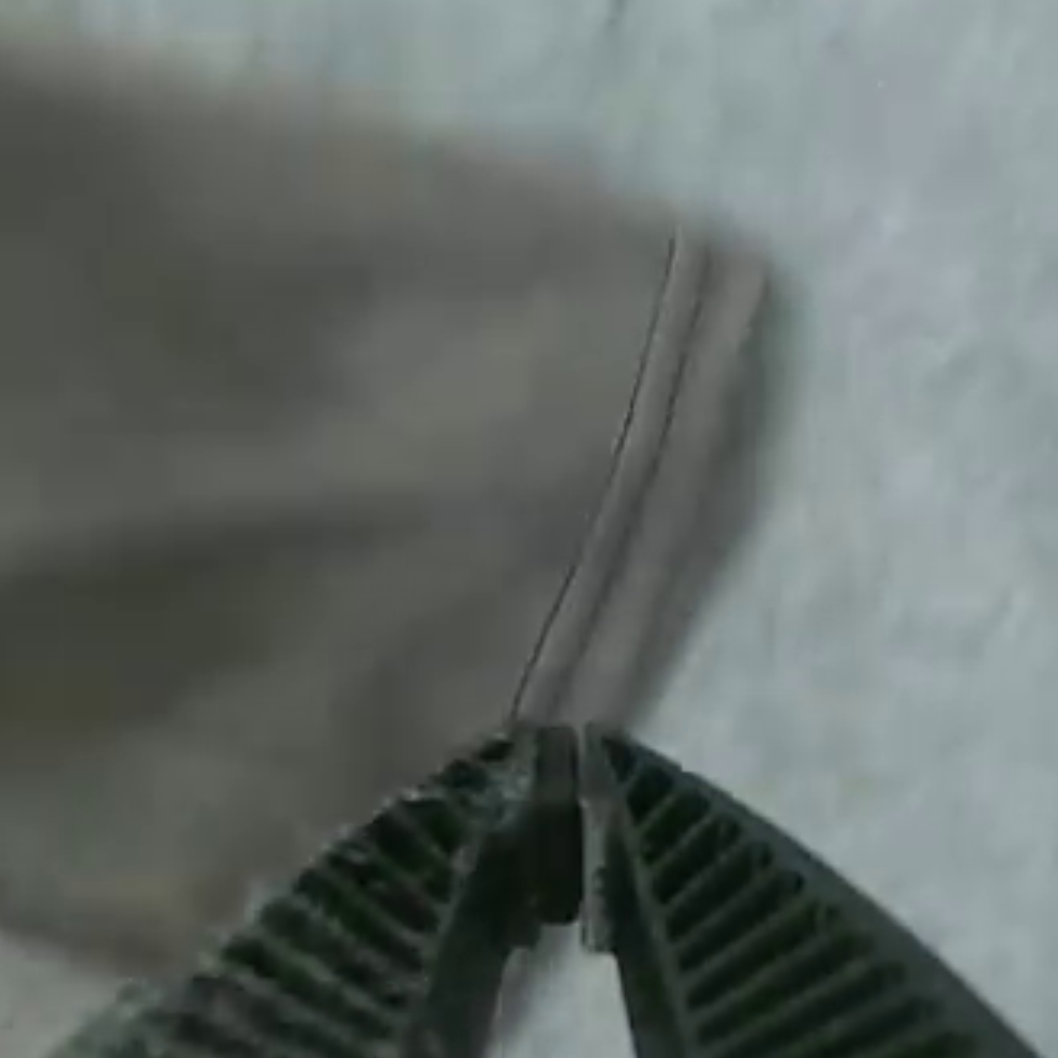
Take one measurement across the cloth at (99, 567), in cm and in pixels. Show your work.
True size ≈ 15.2 cm
Opposite edges: (8, 925), (221, 96)
Size in pixels = √((221 - 8)² + (925 - 96)²) = 856 px
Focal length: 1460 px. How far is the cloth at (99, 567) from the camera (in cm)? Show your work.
Distance from the camera = focal length · true size / size in pixels = 1460 · 15.2 / 856 = 25.9 cm
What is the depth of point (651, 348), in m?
0.251
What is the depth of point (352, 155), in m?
0.247
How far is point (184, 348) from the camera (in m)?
0.251
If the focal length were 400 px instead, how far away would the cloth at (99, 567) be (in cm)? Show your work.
Distance from the camera = focal length · true size / size in pixels = 400 · 15.2 / 856 = 7.1 cm
